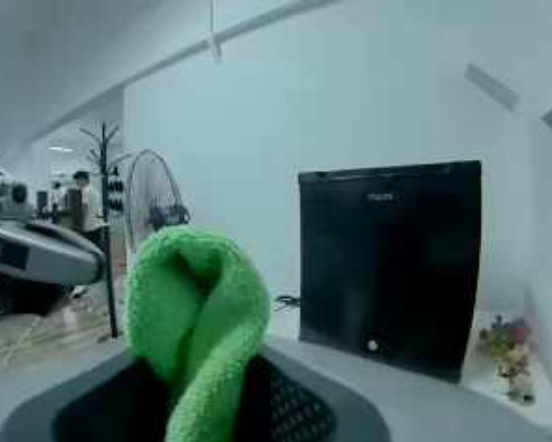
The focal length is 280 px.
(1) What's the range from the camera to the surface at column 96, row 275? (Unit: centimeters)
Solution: 17.0
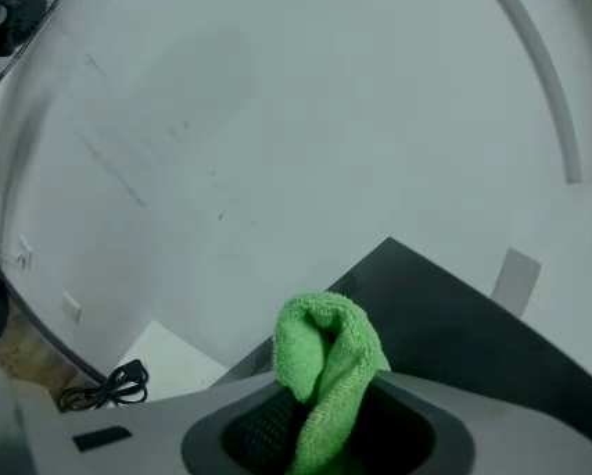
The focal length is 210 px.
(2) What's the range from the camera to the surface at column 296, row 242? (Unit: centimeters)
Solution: 51.1
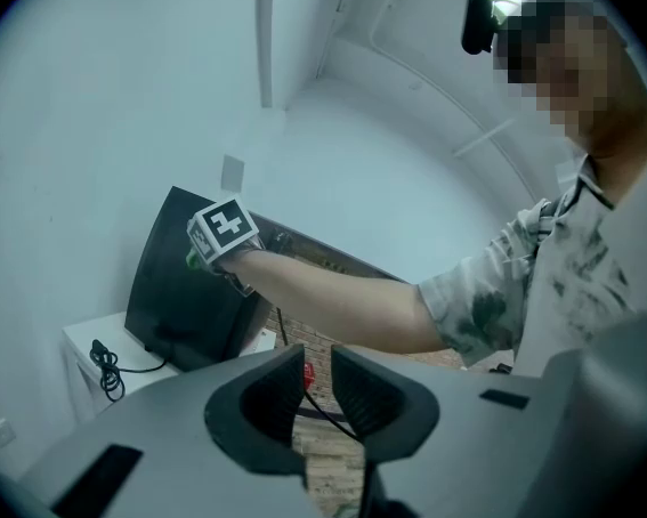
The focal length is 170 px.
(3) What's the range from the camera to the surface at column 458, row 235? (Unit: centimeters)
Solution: 153.9
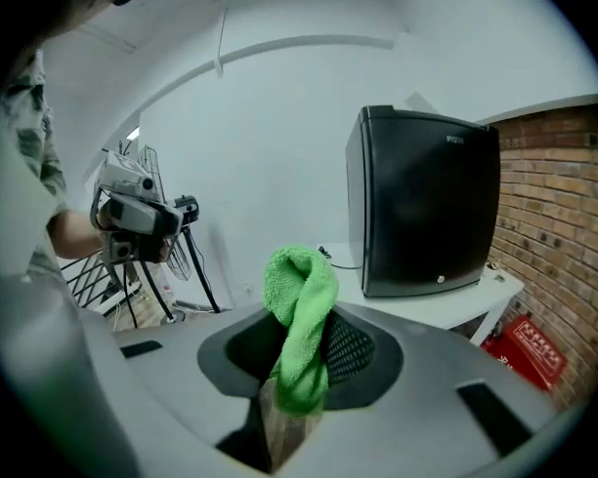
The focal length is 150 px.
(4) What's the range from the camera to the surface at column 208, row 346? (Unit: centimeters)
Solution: 4.7
